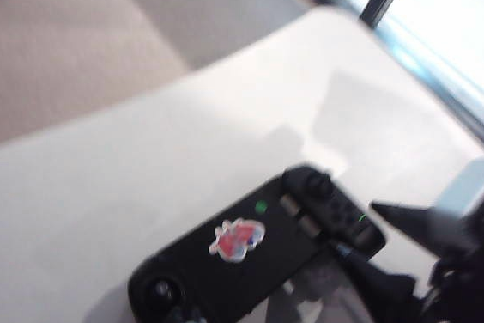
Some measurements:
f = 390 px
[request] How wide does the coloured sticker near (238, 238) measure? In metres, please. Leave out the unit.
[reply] 0.036
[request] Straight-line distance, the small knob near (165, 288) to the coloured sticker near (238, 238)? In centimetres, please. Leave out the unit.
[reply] 7.5
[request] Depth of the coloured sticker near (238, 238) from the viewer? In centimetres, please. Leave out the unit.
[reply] 33.0
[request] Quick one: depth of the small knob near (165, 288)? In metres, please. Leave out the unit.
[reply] 0.289
